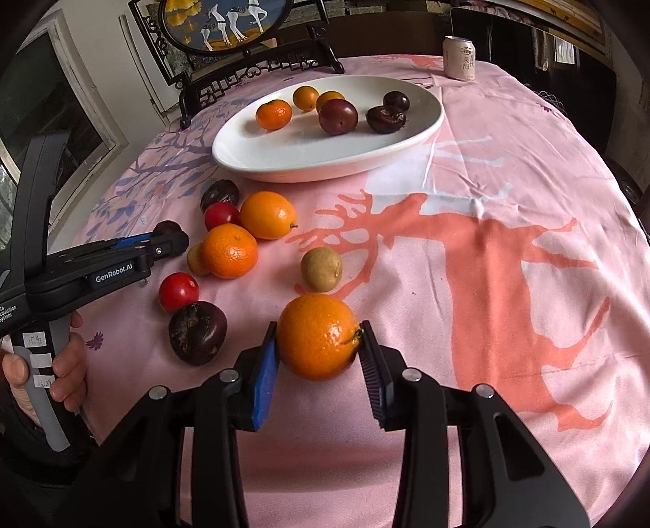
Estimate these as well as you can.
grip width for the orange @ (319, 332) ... 1.4 in
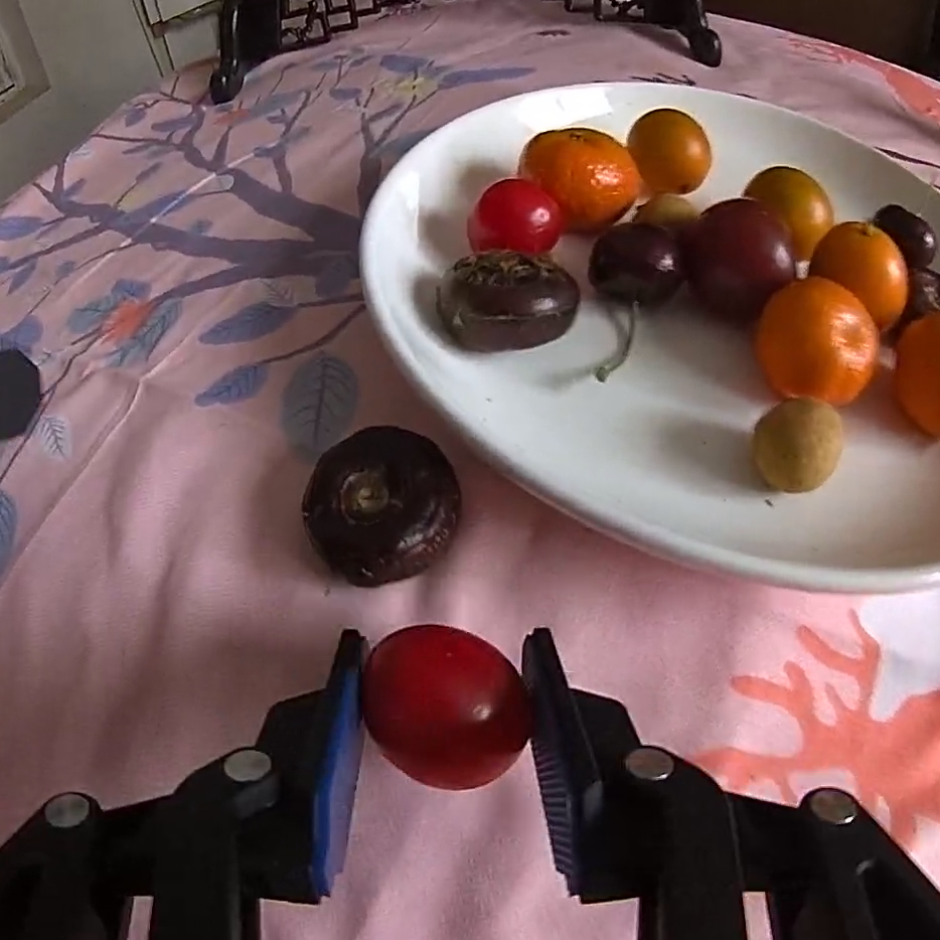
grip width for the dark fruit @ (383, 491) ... 1.5 in
